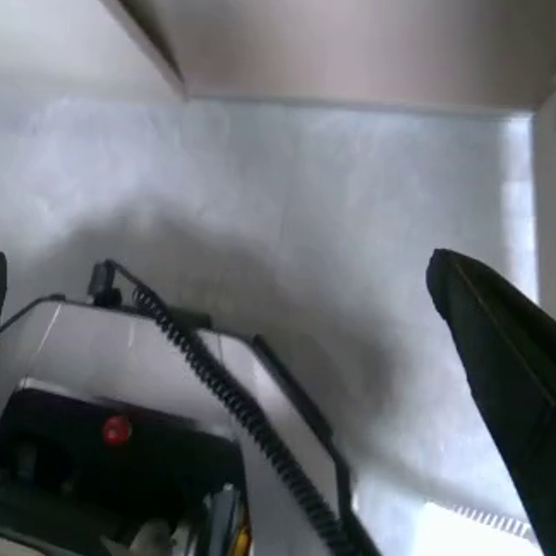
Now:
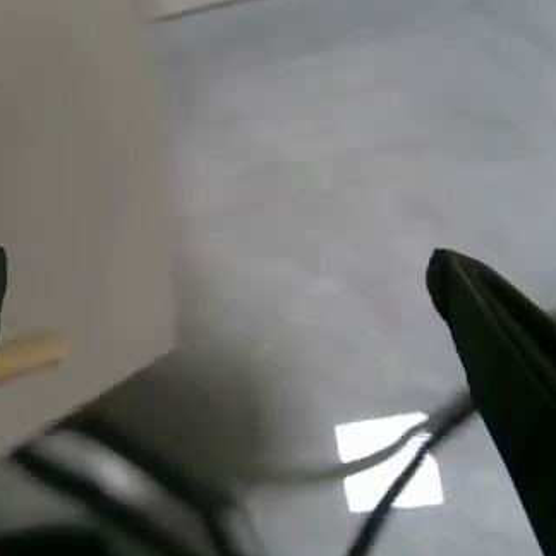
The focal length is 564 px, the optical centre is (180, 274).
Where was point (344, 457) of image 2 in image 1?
out of view
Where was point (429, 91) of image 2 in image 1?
out of view
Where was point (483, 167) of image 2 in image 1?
out of view
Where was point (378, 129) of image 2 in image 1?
out of view
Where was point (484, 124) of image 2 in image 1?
out of view
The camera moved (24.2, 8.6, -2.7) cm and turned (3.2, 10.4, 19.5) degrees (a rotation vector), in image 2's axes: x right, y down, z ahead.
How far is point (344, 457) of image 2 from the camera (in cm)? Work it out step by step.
Match in image 1: out of view, so can't triangulate
Depth ≈ 70.4 cm
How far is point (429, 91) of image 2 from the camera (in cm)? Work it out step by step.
Match in image 1: out of view, so can't triangulate
Depth ≈ 72.3 cm
